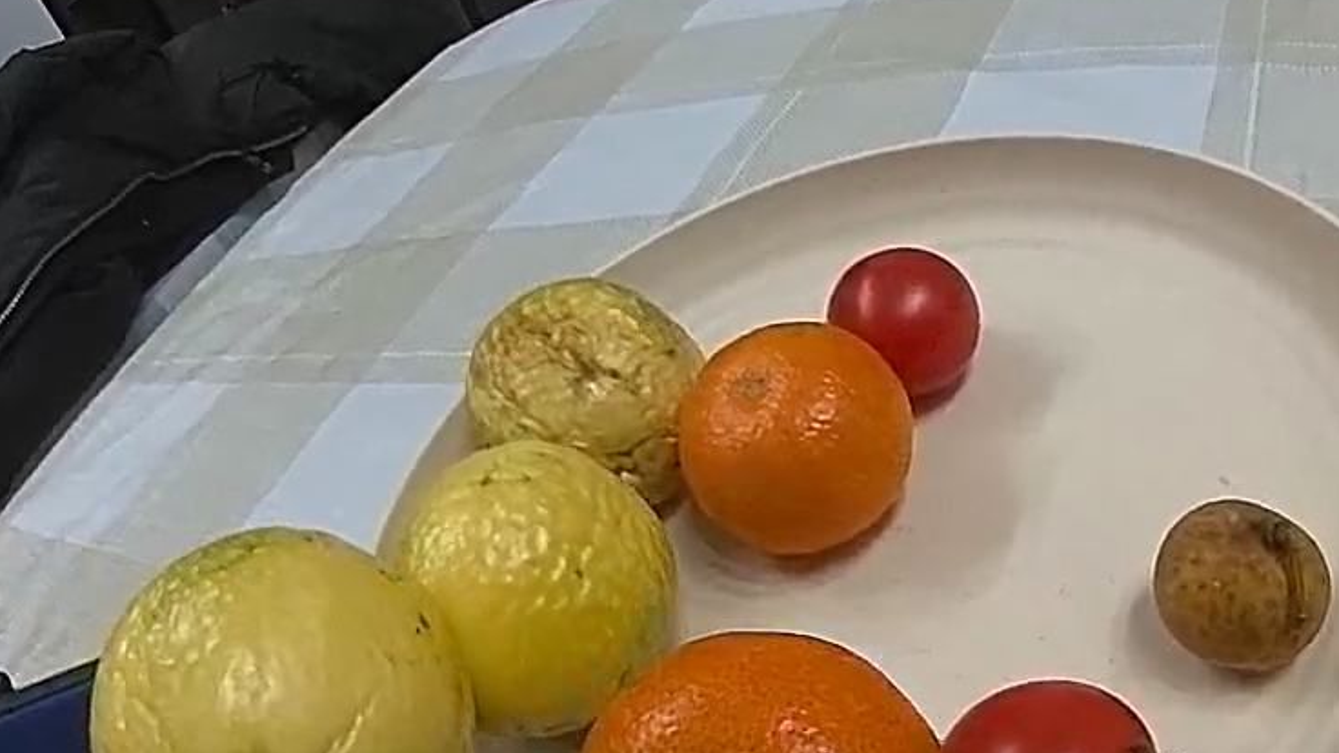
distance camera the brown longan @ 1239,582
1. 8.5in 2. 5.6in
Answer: 2.
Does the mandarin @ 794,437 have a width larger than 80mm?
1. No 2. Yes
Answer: 1.
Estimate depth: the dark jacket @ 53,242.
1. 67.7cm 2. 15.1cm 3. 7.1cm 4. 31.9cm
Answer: 1.
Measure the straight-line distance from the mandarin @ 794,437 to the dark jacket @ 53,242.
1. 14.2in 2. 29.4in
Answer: 2.
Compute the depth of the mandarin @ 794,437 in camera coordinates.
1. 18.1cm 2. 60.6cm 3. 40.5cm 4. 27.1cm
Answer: 1.
